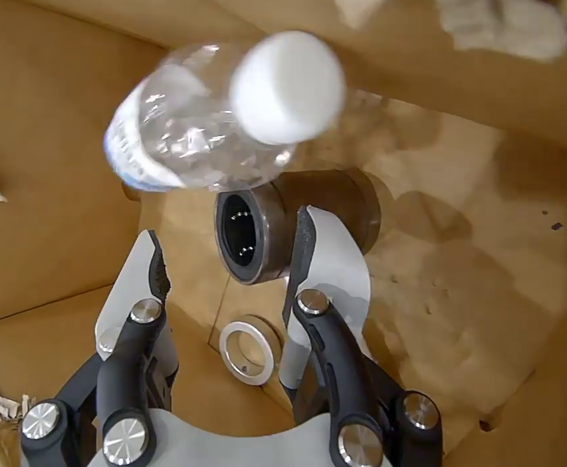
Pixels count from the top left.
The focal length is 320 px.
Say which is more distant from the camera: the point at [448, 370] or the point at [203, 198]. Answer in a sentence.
Checking the point at [448, 370] against the point at [203, 198], the farther from the camera turns out to be the point at [203, 198].
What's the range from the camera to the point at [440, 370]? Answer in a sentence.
The point at [440, 370] is at a depth of 7.2 inches.
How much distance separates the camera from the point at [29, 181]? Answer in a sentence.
The camera's distance to the point at [29, 181] comes out to 8.2 inches.
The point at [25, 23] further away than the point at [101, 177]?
No
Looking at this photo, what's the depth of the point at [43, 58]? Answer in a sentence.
The distance between the lens and the point at [43, 58] is 7.2 inches.
